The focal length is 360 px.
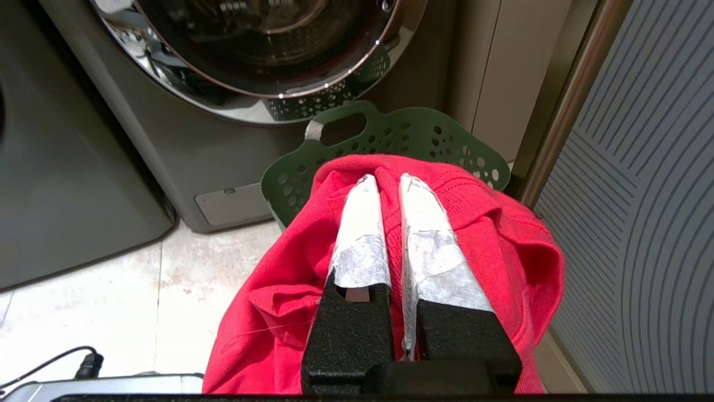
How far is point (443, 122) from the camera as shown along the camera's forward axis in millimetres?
711

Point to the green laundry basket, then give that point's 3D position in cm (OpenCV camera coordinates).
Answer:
[413, 134], at (11.2, -13.5, 75.1)

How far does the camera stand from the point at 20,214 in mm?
716

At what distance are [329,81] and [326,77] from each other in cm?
1.1

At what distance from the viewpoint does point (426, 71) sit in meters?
0.75

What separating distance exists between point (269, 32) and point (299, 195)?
285 millimetres

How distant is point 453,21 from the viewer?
695 mm

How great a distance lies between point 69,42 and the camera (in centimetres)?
55.8

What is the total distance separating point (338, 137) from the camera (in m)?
0.68

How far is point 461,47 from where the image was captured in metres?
0.74

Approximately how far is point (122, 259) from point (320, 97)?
63.9 centimetres

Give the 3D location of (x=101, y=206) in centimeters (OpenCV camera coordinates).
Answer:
(-54.9, 1.4, 77.2)

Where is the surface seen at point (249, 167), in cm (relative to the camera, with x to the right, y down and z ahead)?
(-23.7, -7.1, 78.8)

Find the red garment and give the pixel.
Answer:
[278, 279]

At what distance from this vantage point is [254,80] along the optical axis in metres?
0.65

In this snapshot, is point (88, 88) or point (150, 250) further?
point (150, 250)

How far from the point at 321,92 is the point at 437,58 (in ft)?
0.84
